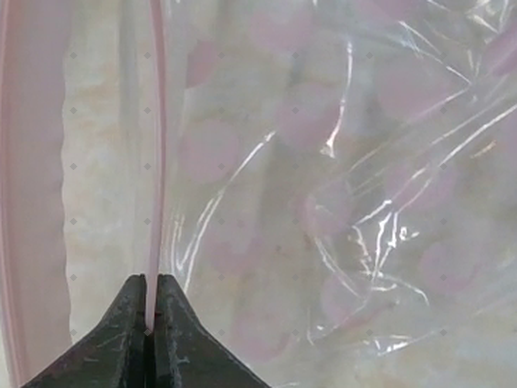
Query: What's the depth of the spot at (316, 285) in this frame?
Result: 12 inches
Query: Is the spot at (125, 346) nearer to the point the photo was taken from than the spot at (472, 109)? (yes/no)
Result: Yes
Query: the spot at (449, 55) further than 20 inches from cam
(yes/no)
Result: No
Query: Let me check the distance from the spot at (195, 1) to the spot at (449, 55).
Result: 6 inches
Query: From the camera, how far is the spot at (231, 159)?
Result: 13 inches
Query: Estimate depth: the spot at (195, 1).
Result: 14 inches
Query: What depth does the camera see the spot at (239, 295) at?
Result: 12 inches
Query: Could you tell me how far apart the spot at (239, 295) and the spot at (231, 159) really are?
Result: 3 inches
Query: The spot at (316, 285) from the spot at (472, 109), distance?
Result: 4 inches
